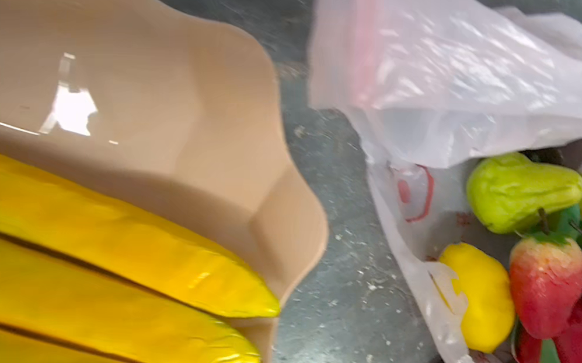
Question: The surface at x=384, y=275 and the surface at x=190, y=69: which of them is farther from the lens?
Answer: the surface at x=384, y=275

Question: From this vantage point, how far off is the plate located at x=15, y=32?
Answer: around 0.243 metres

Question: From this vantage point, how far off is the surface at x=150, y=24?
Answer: around 0.237 metres

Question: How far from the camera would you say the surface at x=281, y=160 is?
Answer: around 0.240 metres

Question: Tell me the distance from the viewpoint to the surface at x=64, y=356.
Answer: around 0.216 metres

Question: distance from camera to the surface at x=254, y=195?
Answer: around 0.254 metres

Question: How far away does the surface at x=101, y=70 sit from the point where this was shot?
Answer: around 0.255 metres

